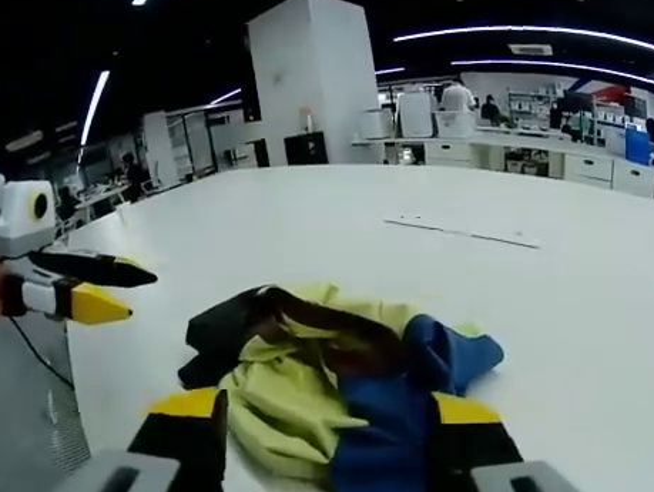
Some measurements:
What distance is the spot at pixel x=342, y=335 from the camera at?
0.226 metres
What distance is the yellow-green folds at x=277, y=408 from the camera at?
0.181 metres
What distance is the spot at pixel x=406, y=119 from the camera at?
2.274 metres
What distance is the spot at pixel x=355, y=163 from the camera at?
2.922 metres
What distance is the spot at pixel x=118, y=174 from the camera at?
4.377 metres
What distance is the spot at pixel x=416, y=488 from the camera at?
0.127 metres
